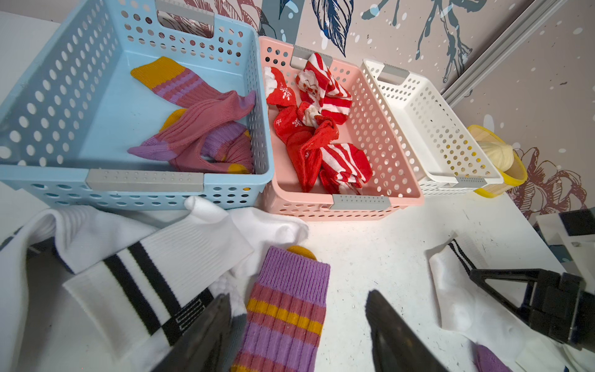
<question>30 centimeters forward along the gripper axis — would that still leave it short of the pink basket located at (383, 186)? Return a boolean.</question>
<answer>false</answer>
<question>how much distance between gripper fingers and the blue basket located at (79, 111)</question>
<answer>30.9 centimeters</answer>
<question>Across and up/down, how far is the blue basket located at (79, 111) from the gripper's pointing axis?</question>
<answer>24.5 centimeters to the left, 4.8 centimeters up</answer>
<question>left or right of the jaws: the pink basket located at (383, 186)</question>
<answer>right</answer>
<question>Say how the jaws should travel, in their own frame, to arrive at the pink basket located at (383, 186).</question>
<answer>14.1 centimeters to the right, 7.2 centimeters down, 23.7 centimeters forward</answer>
